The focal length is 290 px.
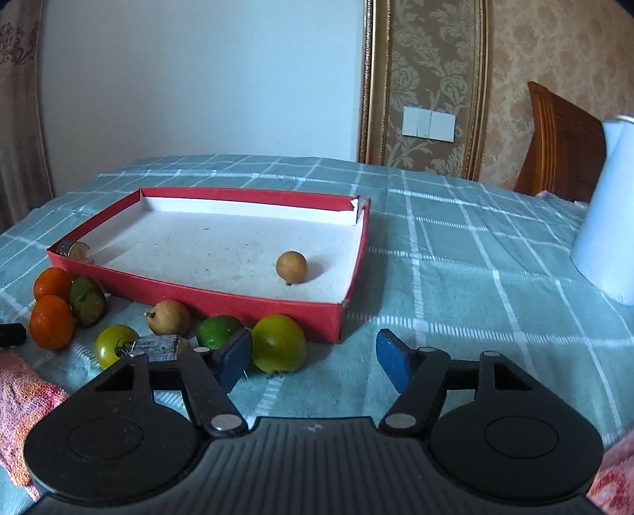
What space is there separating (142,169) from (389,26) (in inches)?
29.38

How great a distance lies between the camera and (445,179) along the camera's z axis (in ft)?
1.802

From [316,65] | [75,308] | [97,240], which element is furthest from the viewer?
[316,65]

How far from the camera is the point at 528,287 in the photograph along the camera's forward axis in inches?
9.74

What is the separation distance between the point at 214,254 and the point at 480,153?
0.899 m

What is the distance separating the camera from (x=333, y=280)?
25.0cm

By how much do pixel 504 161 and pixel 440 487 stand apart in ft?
3.720

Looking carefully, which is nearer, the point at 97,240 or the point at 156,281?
the point at 156,281

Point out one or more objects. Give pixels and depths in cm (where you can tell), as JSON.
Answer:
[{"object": "small brown fruit", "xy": [291, 267], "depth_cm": 23.6}, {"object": "wooden chair", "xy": [563, 143]}, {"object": "pink towel", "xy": [20, 400]}, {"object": "red box", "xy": [246, 299], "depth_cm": 17.9}, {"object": "white kettle", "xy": [606, 206]}]

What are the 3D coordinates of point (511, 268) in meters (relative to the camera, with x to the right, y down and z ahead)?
(0.218, 0.005, 0.278)

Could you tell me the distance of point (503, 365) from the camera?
0.074 metres

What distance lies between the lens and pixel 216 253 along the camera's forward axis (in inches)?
11.07

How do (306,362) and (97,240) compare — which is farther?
(97,240)

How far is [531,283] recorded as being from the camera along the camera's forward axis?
25.5 centimetres

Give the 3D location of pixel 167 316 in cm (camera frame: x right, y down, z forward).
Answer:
(-9.8, 3.5, 17.6)

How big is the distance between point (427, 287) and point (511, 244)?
184 mm

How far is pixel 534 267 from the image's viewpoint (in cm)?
28.2

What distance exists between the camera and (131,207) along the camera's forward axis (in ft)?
1.150
